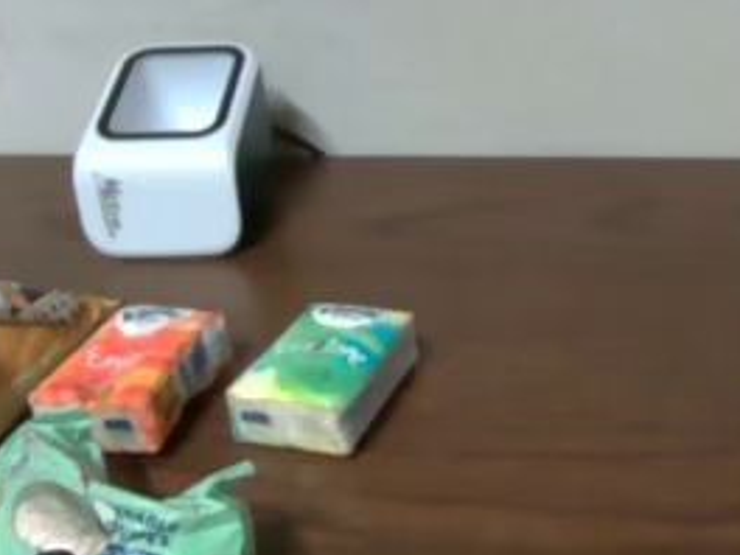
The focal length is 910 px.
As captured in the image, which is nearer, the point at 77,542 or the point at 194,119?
the point at 77,542

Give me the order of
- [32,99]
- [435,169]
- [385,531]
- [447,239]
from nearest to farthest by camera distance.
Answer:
1. [385,531]
2. [447,239]
3. [435,169]
4. [32,99]

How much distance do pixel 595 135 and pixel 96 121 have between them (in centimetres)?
30.2

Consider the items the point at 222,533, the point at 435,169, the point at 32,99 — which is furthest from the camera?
the point at 32,99

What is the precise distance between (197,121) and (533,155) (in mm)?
218

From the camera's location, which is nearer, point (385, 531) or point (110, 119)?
point (385, 531)

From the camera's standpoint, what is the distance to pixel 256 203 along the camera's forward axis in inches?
21.87

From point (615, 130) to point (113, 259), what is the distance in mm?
317

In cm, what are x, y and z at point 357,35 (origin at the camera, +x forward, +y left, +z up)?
(59.7, 0.5, 15.5)

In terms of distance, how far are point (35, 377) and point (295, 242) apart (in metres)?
0.17

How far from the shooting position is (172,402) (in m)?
0.38

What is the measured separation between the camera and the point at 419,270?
490 mm

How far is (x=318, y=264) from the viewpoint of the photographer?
50.6 centimetres

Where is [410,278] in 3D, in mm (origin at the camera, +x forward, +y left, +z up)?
(482, -23, -1)

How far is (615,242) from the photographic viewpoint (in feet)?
1.61

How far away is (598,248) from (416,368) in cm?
14.0

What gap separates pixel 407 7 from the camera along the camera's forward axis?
58.0 cm

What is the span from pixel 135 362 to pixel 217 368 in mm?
38

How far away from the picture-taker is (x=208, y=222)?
1.689 ft

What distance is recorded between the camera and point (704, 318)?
1.365 ft

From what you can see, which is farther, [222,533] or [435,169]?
[435,169]

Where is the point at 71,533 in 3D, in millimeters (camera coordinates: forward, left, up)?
(294, 88, -78)

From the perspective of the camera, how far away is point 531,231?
0.51m
